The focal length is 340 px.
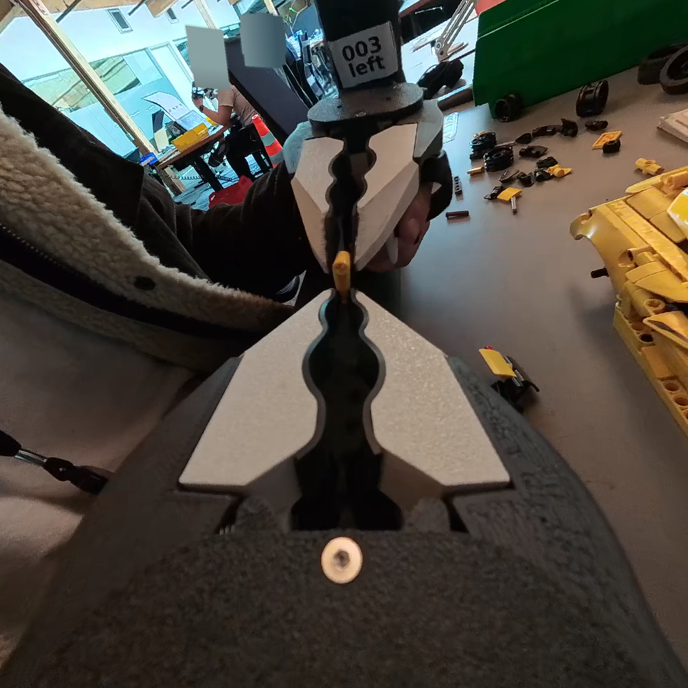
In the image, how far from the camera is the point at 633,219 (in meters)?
0.180

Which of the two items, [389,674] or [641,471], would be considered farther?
[641,471]

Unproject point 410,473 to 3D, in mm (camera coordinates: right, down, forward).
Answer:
(13, 25, 67)

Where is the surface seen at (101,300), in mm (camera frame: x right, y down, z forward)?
(-181, -33, 251)

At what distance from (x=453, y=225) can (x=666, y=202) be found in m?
0.185

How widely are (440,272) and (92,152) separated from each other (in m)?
0.320

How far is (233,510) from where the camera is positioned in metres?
0.062

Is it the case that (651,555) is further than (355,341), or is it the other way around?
(355,341)

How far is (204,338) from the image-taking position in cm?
31.5

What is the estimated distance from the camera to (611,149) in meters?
0.302

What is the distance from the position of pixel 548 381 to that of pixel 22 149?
335 mm

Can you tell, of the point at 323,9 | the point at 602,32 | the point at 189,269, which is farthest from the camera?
the point at 602,32

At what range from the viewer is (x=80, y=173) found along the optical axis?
27.5 centimetres

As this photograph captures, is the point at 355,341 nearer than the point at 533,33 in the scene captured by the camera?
Yes

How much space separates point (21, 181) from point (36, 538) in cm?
20.5

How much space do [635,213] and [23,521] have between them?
0.382m

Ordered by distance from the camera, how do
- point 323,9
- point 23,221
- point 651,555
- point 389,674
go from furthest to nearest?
point 23,221, point 323,9, point 651,555, point 389,674

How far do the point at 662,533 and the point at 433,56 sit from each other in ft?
4.246

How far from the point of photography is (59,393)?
0.236 m

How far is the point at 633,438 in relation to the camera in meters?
0.158

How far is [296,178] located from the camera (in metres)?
0.167

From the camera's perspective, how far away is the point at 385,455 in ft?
0.230

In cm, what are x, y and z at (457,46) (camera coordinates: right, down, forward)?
(30.7, -80.9, 86.8)
